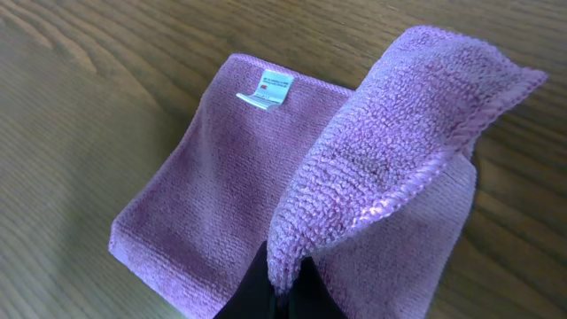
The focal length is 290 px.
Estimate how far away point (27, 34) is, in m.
0.259
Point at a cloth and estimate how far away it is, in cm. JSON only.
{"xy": [323, 163], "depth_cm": 9.8}
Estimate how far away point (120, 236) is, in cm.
15.4
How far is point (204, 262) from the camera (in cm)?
15.0
